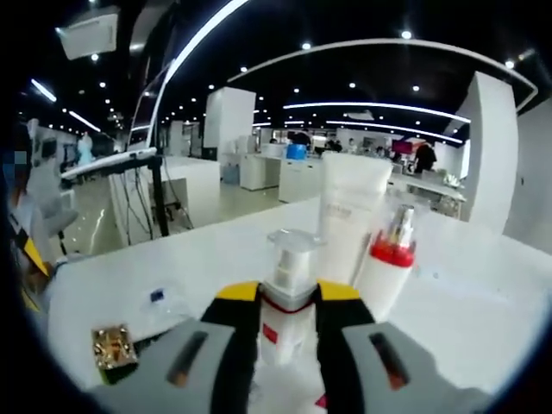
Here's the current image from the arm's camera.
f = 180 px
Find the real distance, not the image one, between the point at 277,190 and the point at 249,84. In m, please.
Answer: About 3.05 m
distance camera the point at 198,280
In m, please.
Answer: About 0.22 m
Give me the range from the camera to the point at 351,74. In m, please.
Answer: About 2.99 m
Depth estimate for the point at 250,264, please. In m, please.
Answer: About 0.28 m
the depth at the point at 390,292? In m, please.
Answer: About 0.11 m
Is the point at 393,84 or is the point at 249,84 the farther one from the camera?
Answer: The point at 249,84
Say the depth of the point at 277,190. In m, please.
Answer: About 3.92 m
